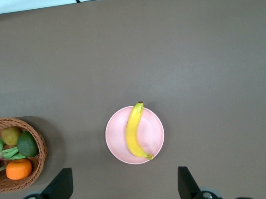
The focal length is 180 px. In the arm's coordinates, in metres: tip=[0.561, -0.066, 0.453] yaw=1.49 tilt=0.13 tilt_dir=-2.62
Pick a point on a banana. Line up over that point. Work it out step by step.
Banana: at (134, 132)
Where the gripper would land: (142, 121)
Gap right in the image: about -0.024 m
Gap up in the image: about -0.032 m
Image right, in the arm's axes = (cos(yaw), sin(yaw)) = (cos(1.49), sin(1.49)) = (0.081, 0.997)
Image up, in the arm's axes = (-sin(yaw), cos(yaw)) = (-0.997, 0.081)
Move = gap right * image right + gap up * image up = -0.024 * (0.081, 0.997) + (-0.032) * (-0.997, 0.081) = (0.030, -0.027) m
New position = tip + move = (0.561, -0.066) + (0.030, -0.027) = (0.591, -0.093) m
Length of the move = sqrt(0.030^2 + (-0.027)^2) = 0.040 m
Already lined up (within 0.02 m)? 0.040 >= 0.02, so no
